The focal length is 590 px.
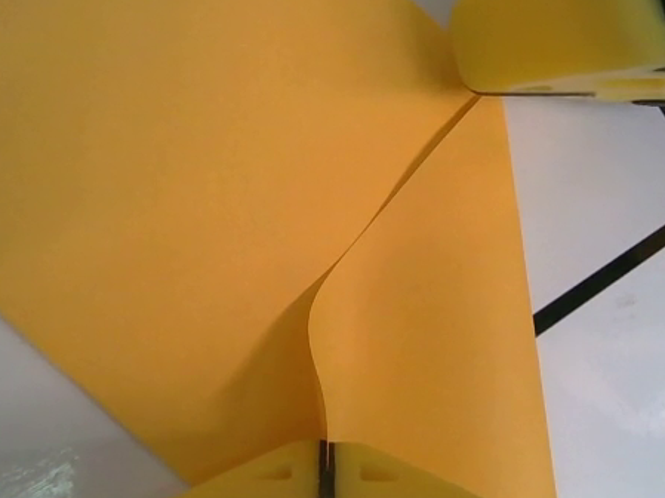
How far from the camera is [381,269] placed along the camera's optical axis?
10.7 cm

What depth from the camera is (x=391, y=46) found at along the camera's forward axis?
121 mm

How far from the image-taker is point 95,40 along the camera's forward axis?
104 mm

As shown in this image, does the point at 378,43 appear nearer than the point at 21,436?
No

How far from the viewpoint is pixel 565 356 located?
115mm

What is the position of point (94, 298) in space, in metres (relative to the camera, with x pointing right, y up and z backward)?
(-0.039, -0.008, -0.093)

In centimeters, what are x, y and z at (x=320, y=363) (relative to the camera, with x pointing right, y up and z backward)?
(-0.2, -1.9, -9.9)

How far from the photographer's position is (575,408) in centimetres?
11.3

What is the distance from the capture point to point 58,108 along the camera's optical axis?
0.324 ft

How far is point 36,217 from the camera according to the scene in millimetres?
94

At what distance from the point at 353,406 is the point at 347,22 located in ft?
0.247

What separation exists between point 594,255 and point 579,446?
0.039 metres

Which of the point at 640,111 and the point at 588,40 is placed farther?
the point at 640,111

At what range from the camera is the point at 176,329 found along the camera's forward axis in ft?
0.315

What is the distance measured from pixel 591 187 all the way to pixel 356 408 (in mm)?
71

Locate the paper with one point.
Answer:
[144, 153]

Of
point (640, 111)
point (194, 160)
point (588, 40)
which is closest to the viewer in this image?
point (588, 40)
